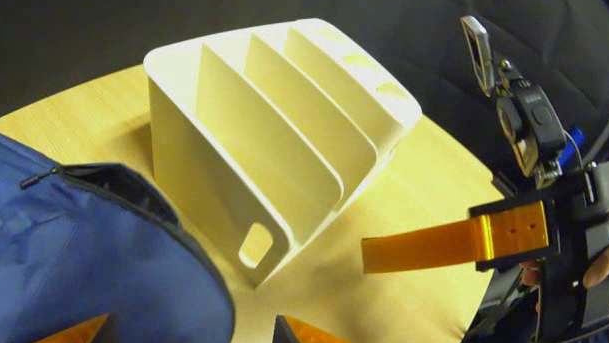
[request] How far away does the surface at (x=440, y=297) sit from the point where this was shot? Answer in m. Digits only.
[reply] 0.453
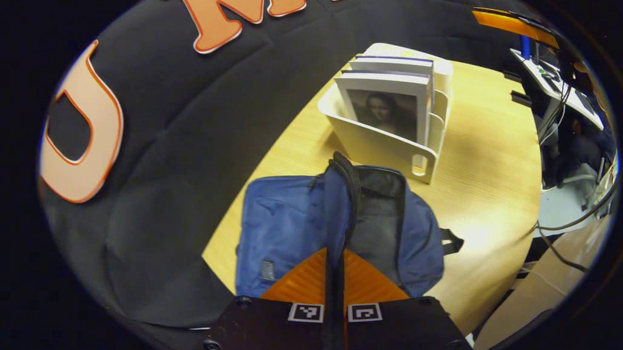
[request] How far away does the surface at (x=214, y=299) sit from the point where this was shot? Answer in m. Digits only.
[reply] 0.505
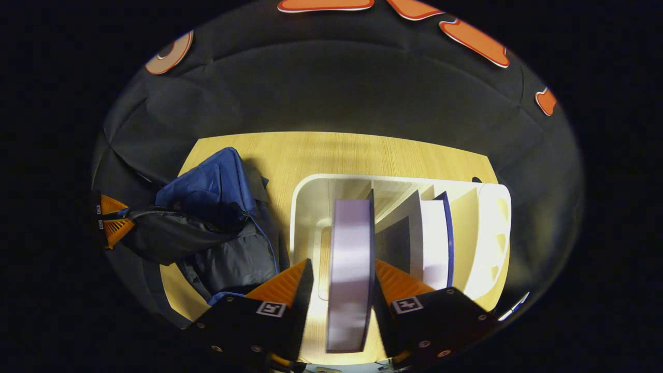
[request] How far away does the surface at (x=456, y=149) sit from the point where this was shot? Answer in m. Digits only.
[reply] 0.422
